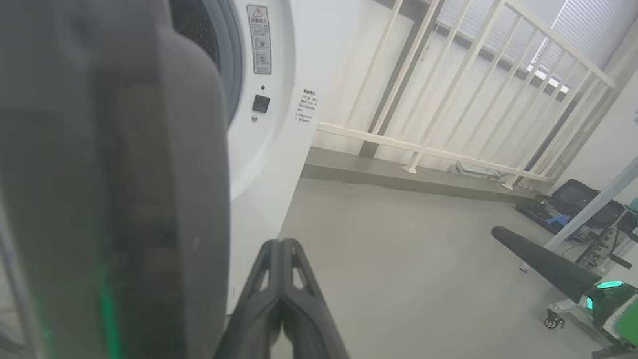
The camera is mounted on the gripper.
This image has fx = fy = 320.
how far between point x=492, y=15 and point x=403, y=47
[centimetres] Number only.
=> 48
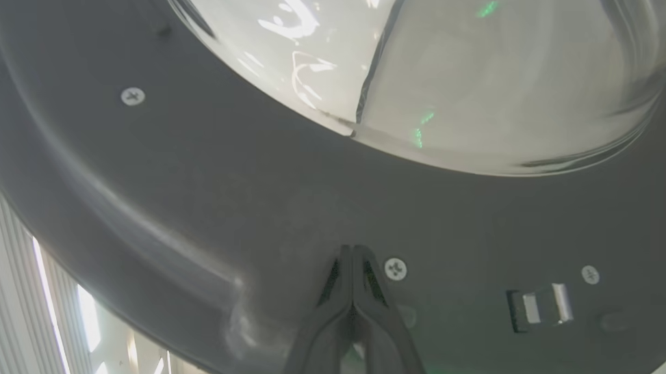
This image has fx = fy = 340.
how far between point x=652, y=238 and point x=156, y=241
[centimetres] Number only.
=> 21
